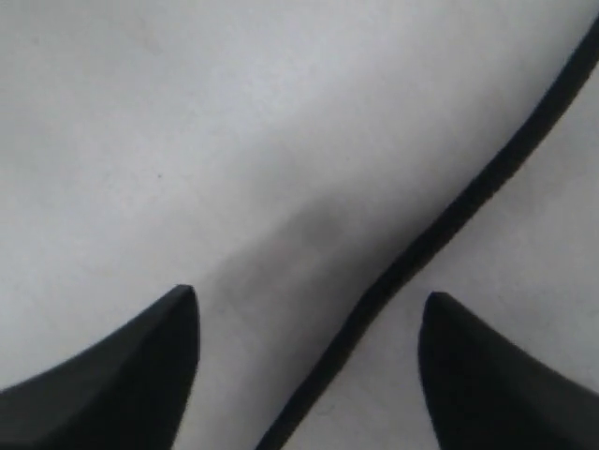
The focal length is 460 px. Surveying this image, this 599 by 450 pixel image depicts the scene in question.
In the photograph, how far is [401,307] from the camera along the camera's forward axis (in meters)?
0.14

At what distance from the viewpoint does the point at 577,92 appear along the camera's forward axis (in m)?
0.12

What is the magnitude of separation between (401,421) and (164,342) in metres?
0.09

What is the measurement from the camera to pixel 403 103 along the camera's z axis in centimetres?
12.7

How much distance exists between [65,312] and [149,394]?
0.248 ft

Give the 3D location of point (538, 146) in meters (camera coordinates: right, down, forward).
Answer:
(0.065, -0.016, 0.126)

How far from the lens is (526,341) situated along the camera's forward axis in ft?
0.45

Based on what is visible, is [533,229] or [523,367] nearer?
[523,367]

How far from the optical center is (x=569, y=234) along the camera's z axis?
0.13 m

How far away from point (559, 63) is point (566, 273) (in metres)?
0.06

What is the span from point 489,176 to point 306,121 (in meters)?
0.05

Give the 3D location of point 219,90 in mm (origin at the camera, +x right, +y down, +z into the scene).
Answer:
(-22, -33, 131)

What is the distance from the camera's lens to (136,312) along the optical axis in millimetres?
144

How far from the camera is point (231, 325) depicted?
143 millimetres

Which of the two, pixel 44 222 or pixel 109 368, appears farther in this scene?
pixel 44 222

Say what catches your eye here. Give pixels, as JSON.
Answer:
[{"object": "strand", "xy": [449, 220]}]

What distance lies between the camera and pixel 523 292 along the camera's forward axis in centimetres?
13.3

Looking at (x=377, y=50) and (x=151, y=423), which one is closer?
(x=151, y=423)
